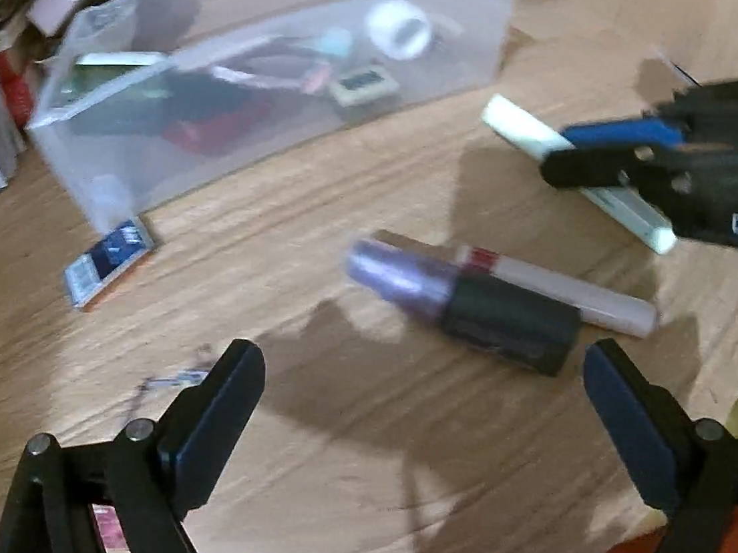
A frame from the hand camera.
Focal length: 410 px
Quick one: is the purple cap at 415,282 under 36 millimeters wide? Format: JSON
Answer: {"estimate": true}
